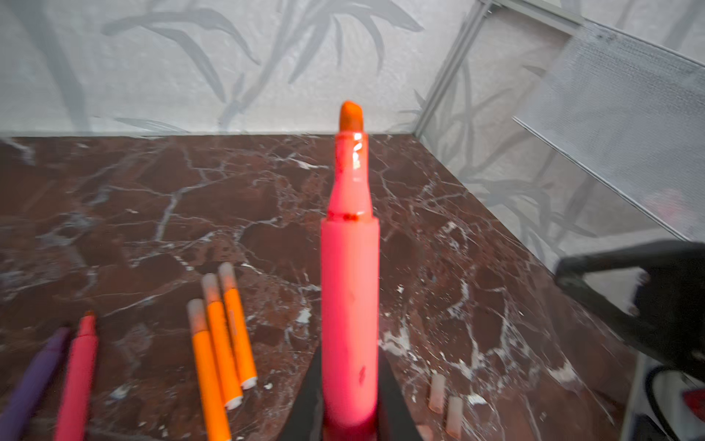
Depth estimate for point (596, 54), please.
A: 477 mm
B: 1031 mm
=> A
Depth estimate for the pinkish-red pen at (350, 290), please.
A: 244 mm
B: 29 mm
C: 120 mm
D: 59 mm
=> D
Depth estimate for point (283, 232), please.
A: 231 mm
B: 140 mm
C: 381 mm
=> C
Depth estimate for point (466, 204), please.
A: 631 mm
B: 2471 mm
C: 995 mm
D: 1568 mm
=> A
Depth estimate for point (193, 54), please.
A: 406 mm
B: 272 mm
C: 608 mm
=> A
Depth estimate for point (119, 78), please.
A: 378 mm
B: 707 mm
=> A
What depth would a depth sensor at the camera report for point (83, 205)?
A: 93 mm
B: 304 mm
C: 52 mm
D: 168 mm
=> B
